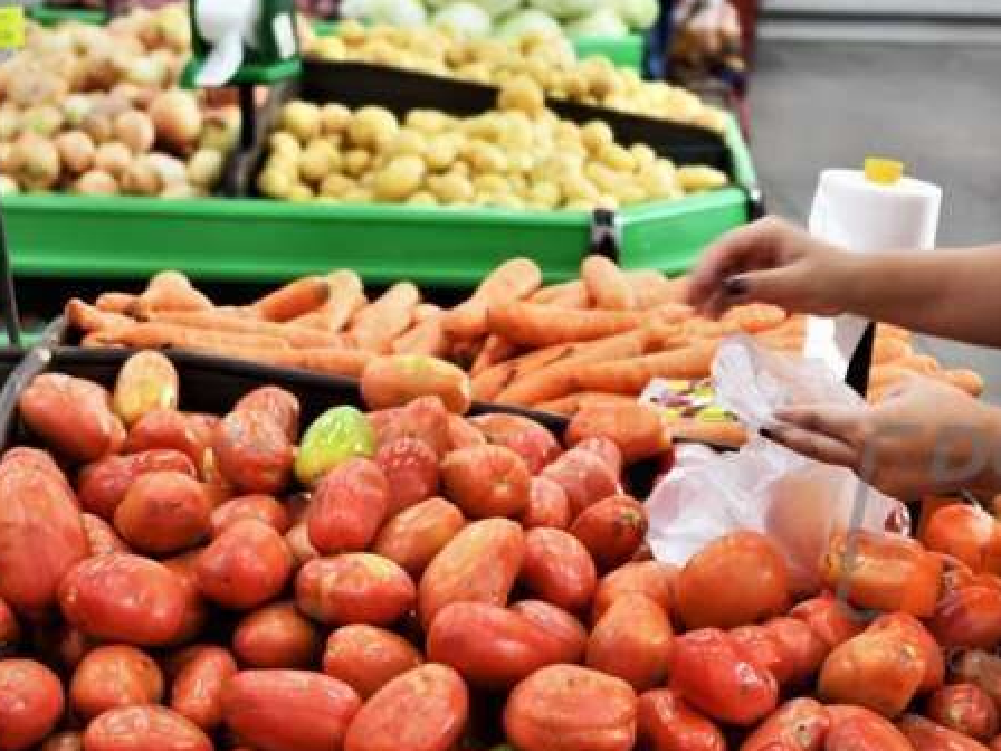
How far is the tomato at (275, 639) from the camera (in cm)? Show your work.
Endpoints: (232, 636), (319, 636)
Actual size: about 7.4 cm
Apparent size = 319 - 232 = 87 px
Focal length: about 1640 px
Distance = focal length * actual size / apparent size = 1640 * 7.4 / 87 = 139.5 cm
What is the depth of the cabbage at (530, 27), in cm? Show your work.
Endpoints: (495, 33), (565, 37)
Actual size: about 21.8 cm
Apparent size = sqrt((565 - 495)^2 + (37 - 33)^2) = 70 px
Distance = focal length * actual size / apparent size = 1640 * 21.8 / 70 = 510.7 cm
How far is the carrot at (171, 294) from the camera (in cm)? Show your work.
Endpoints: (138, 305), (213, 303)
Actual size: about 12.3 cm
Apparent size = sqrt((213 - 138)^2 + (305 - 303)^2) = 75 px
Distance = focal length * actual size / apparent size = 1640 * 12.3 / 75 = 269.0 cm
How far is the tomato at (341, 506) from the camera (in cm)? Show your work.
Endpoints: (352, 458), (351, 552)
Actual size: about 8.6 cm
Apparent size = sqrt((352 - 351)^2 + (552 - 458)^2) = 94 px
Distance = focal length * actual size / apparent size = 1640 * 8.6 / 94 = 150.0 cm
